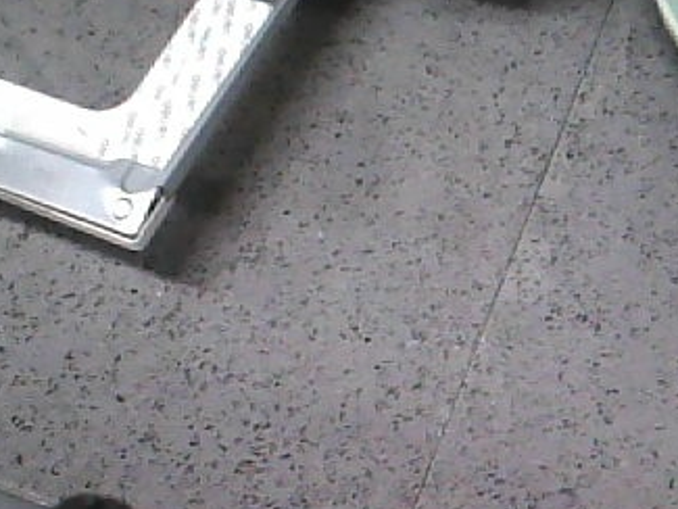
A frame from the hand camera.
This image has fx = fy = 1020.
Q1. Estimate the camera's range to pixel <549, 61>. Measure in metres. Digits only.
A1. 0.390

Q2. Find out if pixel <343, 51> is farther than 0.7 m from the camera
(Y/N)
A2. N

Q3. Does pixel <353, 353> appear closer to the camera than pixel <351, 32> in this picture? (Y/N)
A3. Y

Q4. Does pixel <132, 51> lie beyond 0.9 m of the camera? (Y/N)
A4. N

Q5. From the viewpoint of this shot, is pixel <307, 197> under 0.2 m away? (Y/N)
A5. N

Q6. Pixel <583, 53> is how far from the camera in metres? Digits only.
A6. 0.390

